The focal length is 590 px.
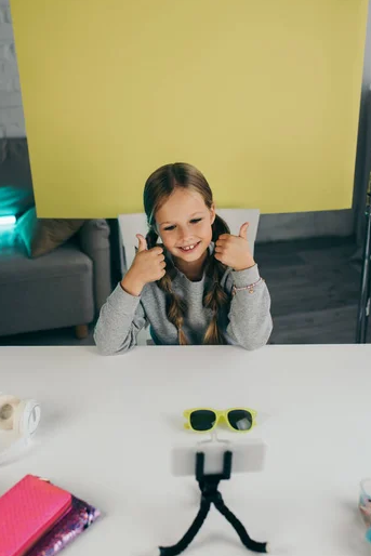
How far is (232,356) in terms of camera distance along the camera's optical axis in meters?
1.21

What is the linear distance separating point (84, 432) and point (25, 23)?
2.93 feet

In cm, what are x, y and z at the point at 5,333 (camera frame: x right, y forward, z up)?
(-74, 241, -23)

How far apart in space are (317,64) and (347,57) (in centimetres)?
7

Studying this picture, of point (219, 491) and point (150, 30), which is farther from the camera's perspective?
point (150, 30)

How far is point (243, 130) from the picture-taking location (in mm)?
1382

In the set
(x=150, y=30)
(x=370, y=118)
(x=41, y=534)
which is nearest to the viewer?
(x=41, y=534)

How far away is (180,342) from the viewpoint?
138 cm

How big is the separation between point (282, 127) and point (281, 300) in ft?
5.05

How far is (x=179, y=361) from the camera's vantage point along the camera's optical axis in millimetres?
1188

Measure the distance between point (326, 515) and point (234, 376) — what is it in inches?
14.4

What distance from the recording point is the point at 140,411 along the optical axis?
1.04 m

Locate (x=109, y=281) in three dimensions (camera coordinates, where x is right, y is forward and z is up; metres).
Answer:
(-0.32, 2.47, -0.02)

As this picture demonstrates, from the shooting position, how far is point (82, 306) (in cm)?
243

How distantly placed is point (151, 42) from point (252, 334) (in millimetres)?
681

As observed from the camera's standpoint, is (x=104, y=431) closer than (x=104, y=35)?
Yes

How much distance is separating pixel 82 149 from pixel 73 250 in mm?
1098

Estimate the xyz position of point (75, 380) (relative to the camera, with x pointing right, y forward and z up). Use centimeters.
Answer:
(-21, 114, -20)

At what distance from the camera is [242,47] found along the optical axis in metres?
1.32

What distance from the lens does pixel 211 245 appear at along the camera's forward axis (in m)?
1.42

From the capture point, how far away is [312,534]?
78 cm

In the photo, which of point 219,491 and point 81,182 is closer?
point 219,491

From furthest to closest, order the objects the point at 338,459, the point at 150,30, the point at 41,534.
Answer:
the point at 150,30 > the point at 338,459 > the point at 41,534
